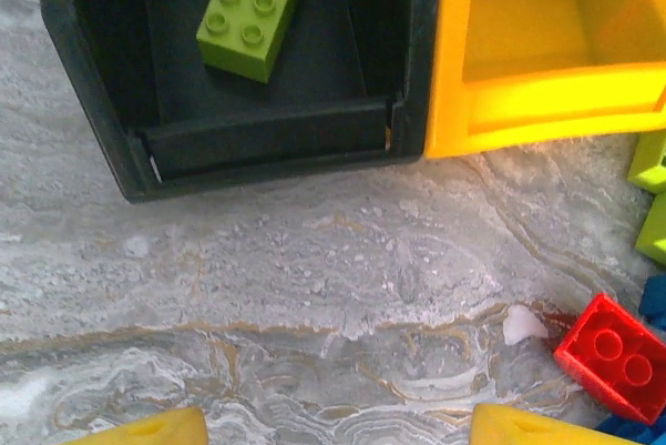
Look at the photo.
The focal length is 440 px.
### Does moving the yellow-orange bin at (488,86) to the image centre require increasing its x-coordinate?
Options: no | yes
no

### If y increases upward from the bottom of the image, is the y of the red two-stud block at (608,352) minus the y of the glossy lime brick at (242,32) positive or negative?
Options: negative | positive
negative

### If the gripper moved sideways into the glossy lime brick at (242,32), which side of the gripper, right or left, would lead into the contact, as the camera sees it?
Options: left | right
left

